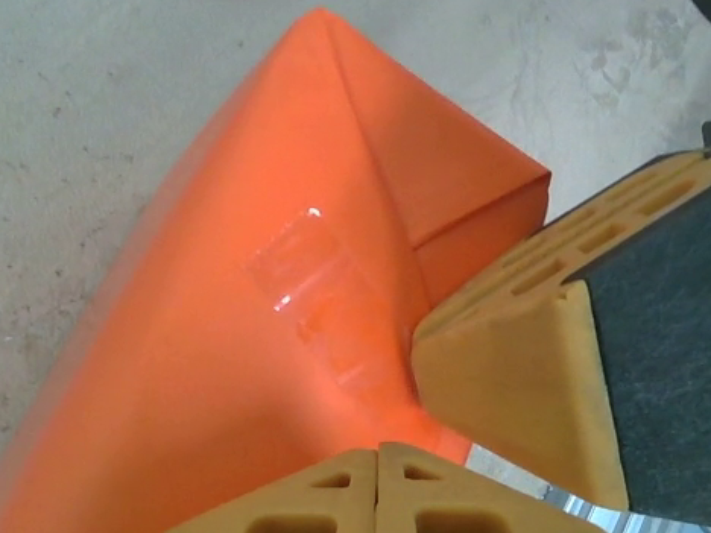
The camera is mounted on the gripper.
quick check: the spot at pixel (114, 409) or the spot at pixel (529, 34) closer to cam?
The spot at pixel (114, 409)

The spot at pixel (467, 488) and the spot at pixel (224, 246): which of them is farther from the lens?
The spot at pixel (224, 246)

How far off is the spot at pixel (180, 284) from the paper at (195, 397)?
1.8 cm

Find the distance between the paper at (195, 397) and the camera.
9.2 cm

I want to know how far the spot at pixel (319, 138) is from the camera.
11.1 cm

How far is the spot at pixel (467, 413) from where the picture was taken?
10.1 cm

